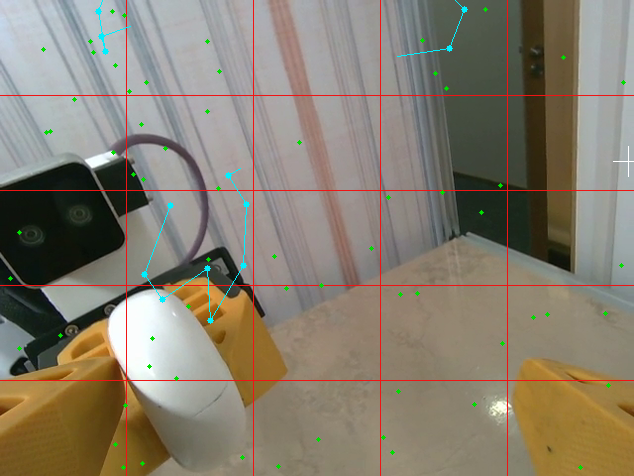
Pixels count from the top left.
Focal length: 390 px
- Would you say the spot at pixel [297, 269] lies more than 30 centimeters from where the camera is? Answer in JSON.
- {"value": true}
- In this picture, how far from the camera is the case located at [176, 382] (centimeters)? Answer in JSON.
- {"value_cm": 8.4}
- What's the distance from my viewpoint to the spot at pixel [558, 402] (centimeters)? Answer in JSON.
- {"value_cm": 7.8}
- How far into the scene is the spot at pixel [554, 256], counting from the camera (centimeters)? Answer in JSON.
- {"value_cm": 73.7}
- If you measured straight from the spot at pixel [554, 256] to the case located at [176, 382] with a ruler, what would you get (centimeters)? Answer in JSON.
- {"value_cm": 81.2}
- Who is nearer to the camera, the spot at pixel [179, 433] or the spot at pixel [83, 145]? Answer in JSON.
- {"value": "spot at pixel [179, 433]"}
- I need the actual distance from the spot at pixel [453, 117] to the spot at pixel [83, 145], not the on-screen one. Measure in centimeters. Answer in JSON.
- {"value_cm": 302.9}
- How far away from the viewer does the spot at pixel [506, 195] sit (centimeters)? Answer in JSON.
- {"value_cm": 281.4}
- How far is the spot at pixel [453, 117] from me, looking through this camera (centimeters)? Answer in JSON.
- {"value_cm": 311.3}
